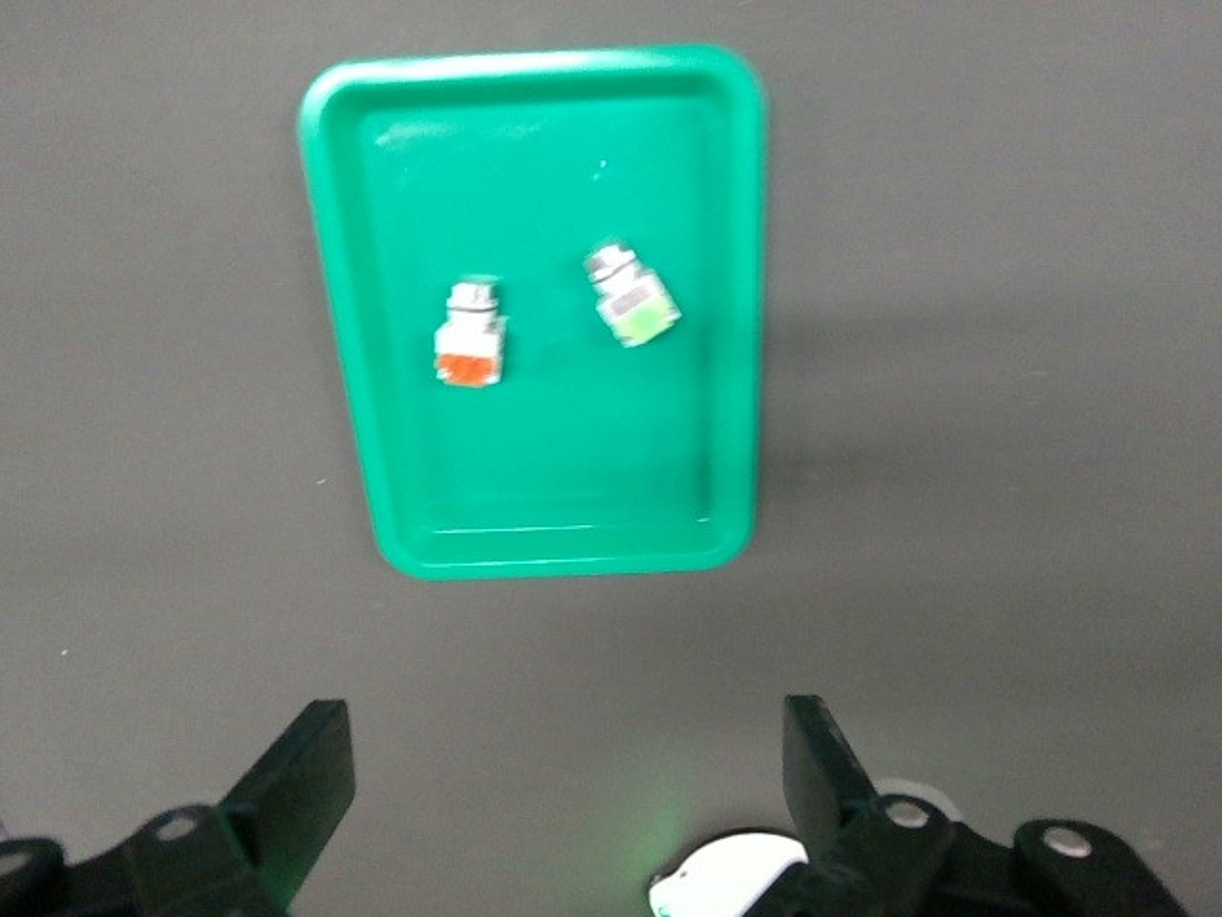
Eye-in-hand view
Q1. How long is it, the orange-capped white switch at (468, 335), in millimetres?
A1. Around 67 millimetres, longest side.

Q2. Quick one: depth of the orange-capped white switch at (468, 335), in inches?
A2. I'd estimate 18 inches.

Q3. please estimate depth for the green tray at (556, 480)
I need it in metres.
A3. It's 0.53 metres away.

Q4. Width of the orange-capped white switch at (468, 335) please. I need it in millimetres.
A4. 41 millimetres wide.

